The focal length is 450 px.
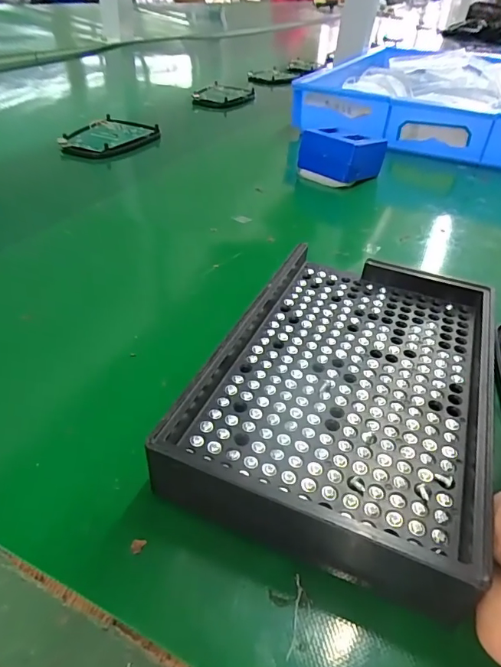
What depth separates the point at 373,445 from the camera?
13.9cm

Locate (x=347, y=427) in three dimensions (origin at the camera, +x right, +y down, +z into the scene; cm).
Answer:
(3.1, 3.0, 14.4)

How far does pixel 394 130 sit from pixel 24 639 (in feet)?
1.481

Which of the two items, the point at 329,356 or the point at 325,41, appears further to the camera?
the point at 325,41

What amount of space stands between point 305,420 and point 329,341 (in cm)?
4.3

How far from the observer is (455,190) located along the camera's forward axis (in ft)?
1.386

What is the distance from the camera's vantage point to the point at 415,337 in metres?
0.183

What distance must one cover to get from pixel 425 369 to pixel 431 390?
0.011 metres

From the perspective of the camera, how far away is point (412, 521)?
0.120 meters

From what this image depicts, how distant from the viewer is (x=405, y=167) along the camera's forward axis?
0.440m

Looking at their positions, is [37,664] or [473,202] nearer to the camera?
[37,664]

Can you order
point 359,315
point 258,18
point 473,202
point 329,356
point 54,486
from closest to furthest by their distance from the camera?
point 329,356 → point 359,315 → point 473,202 → point 54,486 → point 258,18

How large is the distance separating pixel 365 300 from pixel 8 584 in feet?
0.539

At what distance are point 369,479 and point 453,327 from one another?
0.297ft

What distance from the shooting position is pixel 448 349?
17.7cm

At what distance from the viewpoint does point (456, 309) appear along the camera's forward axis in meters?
0.200

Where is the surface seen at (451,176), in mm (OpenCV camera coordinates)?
(189, -148, 422)

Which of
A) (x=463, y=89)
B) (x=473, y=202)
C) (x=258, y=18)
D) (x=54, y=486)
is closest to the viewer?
(x=473, y=202)

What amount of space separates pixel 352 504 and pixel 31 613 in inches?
3.39

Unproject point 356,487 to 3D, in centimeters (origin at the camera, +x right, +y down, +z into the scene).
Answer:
(3.0, 4.4, 12.7)

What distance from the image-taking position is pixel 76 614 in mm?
111

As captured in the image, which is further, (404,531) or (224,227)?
(224,227)

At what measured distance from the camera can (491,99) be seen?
0.529 metres
